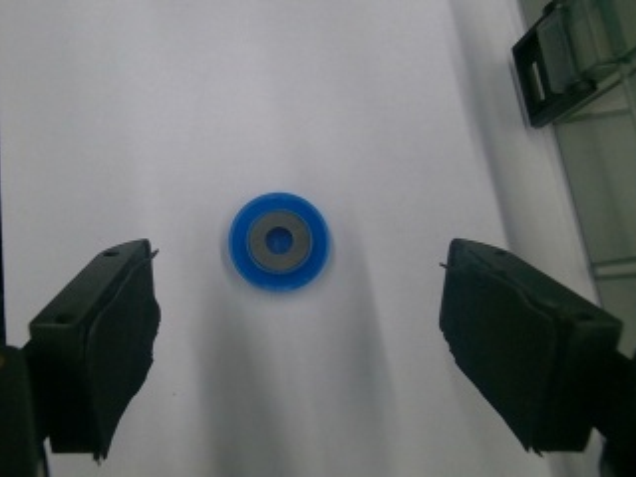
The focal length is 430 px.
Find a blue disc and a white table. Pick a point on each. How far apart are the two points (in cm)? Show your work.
Blue disc: at (277, 239), depth: about 12.7 cm
White table: at (237, 90), depth: about 13.9 cm
Gap across the image: about 5.0 cm
Depth gap = 13.9 - 12.7 = 1.2 cm
Distance = sqrt(gap across the image^2 + depth gap^2) = sqrt(5.0^2 + 1.2^2) = 5.1 cm
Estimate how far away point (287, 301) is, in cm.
13.0
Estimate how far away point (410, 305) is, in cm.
12.9
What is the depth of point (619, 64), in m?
0.101
